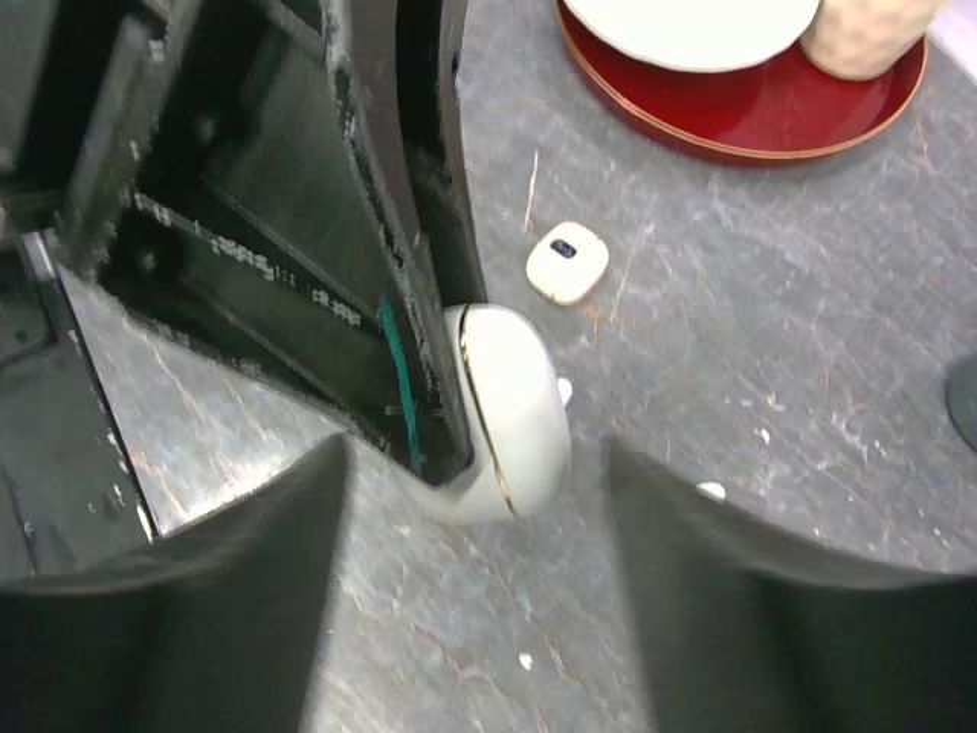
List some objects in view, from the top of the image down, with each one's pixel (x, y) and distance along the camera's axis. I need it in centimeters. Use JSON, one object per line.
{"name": "white plate", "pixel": [683, 35], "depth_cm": 46.1}
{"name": "beige textured cup", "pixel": [846, 38], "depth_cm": 44.8}
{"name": "red round tray", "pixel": [782, 110], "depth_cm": 46.5}
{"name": "small white square device", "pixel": [570, 260], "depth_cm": 38.6}
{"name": "dark gray round object", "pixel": [962, 379], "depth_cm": 38.3}

